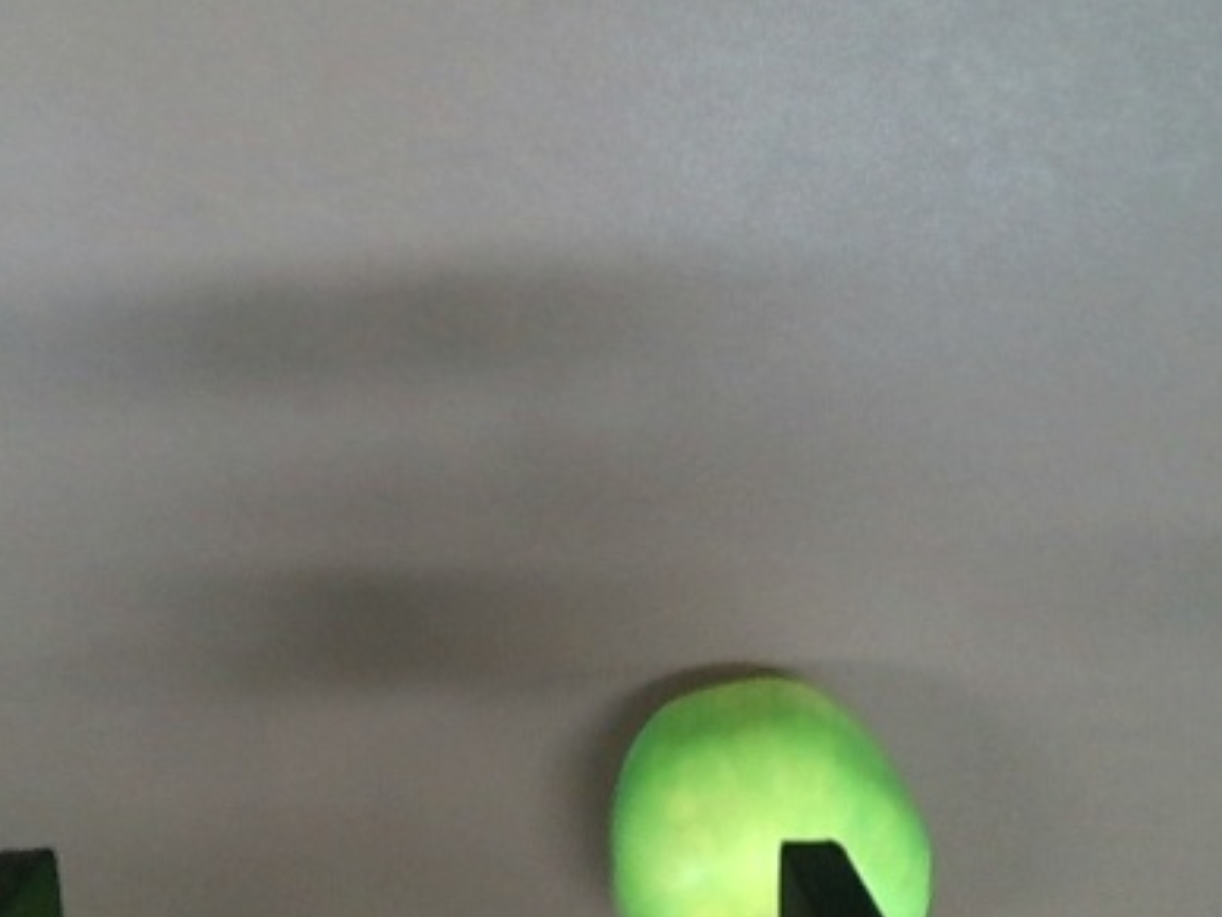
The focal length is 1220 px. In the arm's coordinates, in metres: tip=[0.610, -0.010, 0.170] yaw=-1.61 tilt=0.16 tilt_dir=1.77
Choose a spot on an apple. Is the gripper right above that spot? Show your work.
Apple: at (751, 764)
Where the gripper would land: (553, 545)
Gap right in the picture ≈ 0.052 m
Gap up in the picture ≈ -0.039 m
Picture right, in the arm's axes = (cos(yaw), sin(yaw)) = (cos(-1.61), sin(-1.61)) = (-0.039, -0.999)
Picture up, in the arm's axes = (-sin(yaw), cos(yaw)) = (0.999, -0.039)
Move = gap right × picture right + gap up × picture up = 0.052 × (-0.039, -0.999) + (-0.039) × (0.999, -0.039) = (-0.041, -0.050) m
Target = tip + move = (0.610, -0.010) + (-0.041, -0.050) = (0.569, -0.060) m
Distance to move = √((-0.041)² + (-0.050)²) = 0.065 m
Lined up (within 0.02 m)? 0.065 ≥ 0.02, so no
